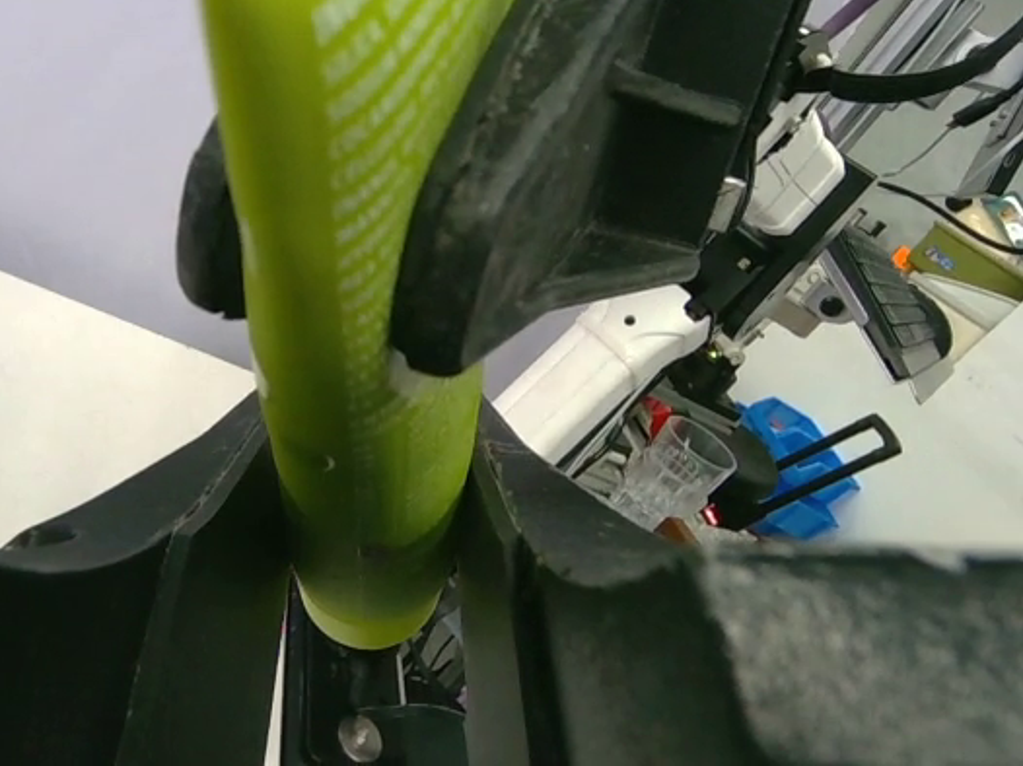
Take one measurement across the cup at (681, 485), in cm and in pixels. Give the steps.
Real span ≈ 8.8 cm
Edge pixels: (640, 451), (704, 504)
Span in pixels = √((704 - 640)² + (504 - 451)²) = 83 px
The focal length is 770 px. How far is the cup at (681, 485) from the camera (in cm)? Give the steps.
Depth = focal length · real span / span in pixels = 770 · 8.8 / 83 = 81.6 cm
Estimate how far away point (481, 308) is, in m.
0.058
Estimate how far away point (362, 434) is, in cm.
7.2
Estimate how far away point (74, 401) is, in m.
0.584
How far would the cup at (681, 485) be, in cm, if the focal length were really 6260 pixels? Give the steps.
Depth = focal length · real span / span in pixels = 6260 · 8.8 / 83 = 663.7 cm
